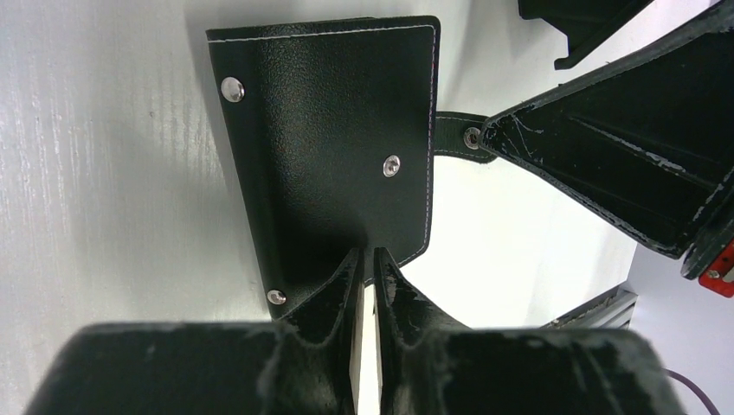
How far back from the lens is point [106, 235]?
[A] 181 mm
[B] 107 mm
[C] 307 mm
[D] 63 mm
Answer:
[B]
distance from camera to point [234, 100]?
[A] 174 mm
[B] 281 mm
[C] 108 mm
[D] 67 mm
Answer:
[C]
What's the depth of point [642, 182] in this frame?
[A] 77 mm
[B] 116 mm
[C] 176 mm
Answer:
[B]
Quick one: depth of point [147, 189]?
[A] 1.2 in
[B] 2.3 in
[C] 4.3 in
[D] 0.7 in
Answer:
[C]
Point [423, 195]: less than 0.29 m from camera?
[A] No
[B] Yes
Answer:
[B]
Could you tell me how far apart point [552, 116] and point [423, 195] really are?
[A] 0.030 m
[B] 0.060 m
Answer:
[B]
